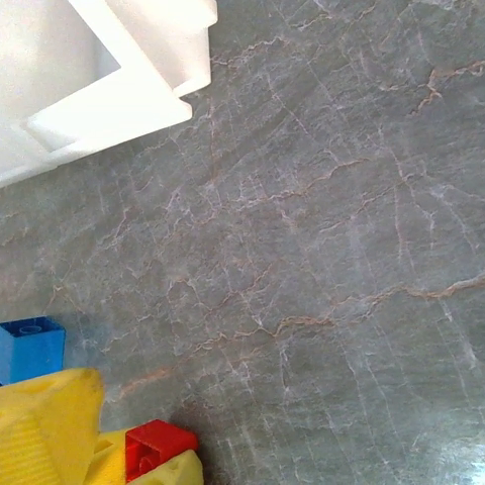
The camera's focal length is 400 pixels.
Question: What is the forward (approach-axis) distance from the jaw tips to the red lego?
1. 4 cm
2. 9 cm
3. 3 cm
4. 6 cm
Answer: 4

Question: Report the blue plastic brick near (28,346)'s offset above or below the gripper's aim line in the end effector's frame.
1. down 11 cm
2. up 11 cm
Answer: 1

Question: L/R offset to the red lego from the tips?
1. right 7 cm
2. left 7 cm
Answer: 2

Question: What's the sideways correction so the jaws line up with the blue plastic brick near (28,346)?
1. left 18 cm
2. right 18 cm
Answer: 1

